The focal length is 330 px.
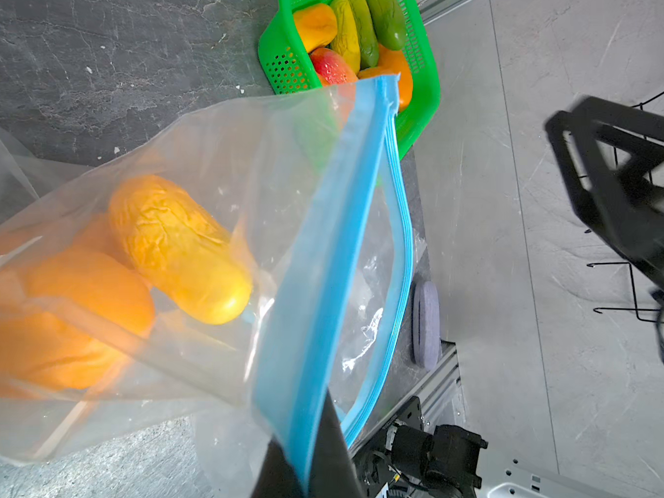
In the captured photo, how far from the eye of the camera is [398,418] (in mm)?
612

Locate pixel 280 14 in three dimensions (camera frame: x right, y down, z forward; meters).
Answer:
(-0.058, -0.241, 0.340)

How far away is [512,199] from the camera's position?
722 mm

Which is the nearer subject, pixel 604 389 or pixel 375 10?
pixel 375 10

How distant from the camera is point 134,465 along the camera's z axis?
0.961 feet

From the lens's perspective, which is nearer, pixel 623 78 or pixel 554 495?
pixel 554 495

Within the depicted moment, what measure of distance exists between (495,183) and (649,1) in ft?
1.144

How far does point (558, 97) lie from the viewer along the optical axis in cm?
64.3

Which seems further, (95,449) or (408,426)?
(408,426)

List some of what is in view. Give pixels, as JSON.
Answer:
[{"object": "yellow mango", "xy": [178, 248]}]

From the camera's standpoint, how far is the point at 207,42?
1.178ft

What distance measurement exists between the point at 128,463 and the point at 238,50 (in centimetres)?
42.8

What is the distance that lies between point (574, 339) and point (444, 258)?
0.914 ft

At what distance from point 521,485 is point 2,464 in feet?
1.707

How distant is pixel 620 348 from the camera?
2.159 ft

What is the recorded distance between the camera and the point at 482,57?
27.93 inches

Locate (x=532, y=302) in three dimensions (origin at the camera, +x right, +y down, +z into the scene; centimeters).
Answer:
(41.2, 10.1, 73.4)

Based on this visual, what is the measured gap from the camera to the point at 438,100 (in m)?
0.633
